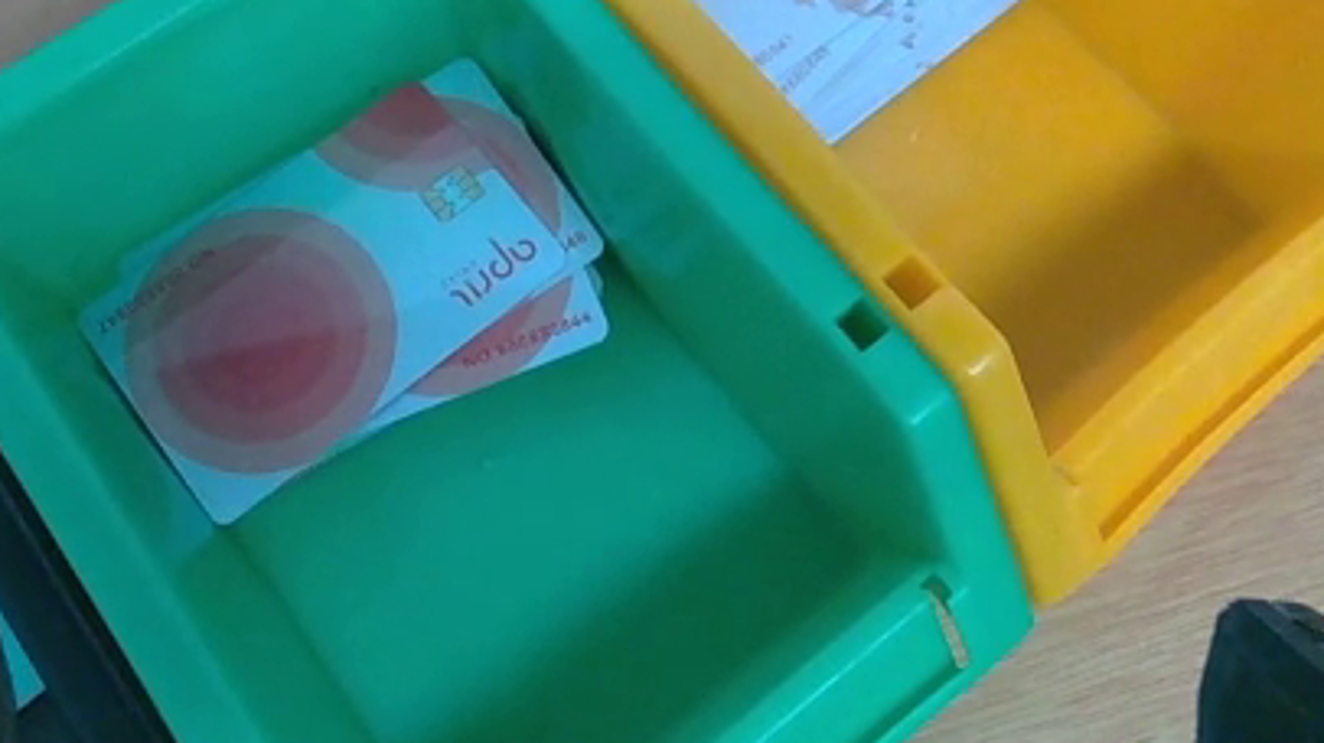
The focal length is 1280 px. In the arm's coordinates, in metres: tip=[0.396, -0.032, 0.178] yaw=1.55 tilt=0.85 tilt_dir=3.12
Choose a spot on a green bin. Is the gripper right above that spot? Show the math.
Green bin: pixel (520, 679)
Where the gripper would land: (603, 716)
Gap right in the image ~ -0.016 m
Gap up in the image ~ 0.007 m
Image right, in the arm's axes = (cos(yaw), sin(yaw)) = (cos(1.55), sin(1.55)) = (0.021, 1.000)
Image up, in the arm's axes = (-sin(yaw), cos(yaw)) = (-1.000, 0.021)
Move = gap right * image right + gap up * image up = -0.016 * (0.021, 1.000) + 0.007 * (-1.000, 0.021) = (-0.007, -0.016) m
Goal = tip + move = (0.396, -0.032) + (-0.007, -0.016) = (0.389, -0.048) m
Length of the move = sqrt((-0.007)**2 + (-0.016)**2) = 0.017 m
Lined up (within 0.02 m)? 0.017 < 0.02, so yes
